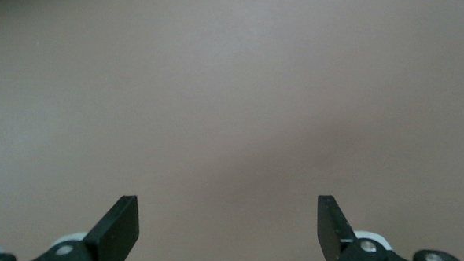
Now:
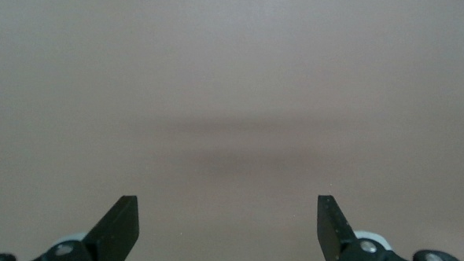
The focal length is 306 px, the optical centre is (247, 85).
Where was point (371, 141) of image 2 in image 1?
[401, 104]
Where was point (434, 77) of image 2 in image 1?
[431, 21]
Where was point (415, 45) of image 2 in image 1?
[399, 0]
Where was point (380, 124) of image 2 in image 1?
[402, 85]
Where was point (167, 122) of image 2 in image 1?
[209, 166]
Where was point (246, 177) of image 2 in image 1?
[301, 187]
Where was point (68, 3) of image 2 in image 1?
[83, 99]
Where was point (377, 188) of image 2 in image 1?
[429, 145]
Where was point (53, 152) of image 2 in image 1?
hidden
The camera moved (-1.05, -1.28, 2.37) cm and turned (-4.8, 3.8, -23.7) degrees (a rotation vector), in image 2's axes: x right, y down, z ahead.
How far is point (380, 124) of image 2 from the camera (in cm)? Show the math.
In image 1: (402, 85)
Lens distortion: small
Without the rotation = (402, 85) rotated by (4.8, -3.8, 23.7) degrees = (370, 117)
Parallax in x = 370 − 380 = -10 px
Pixels from centre = 370 − 247 = 123 px
Depth = (focal length × move right − pixels from centre × move ahead) ÷ parallax = (306 × (-1.05) − 123 × 2.37) ÷ (-10) = (-321.3 − 291.51) ÷ (-10) = -612.81 ÷ (-10) = 61.3 cm
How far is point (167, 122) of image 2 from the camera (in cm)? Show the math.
In image 1: (209, 166)
Lens distortion: small
Without the rotation = (209, 166) rotated by (4.8, -3.8, 23.7) degrees = (165, 115)
Parallax in y = 115 − 122 = -7 px, too small to triangulate
Depth by eye ≈ 63.3 cm
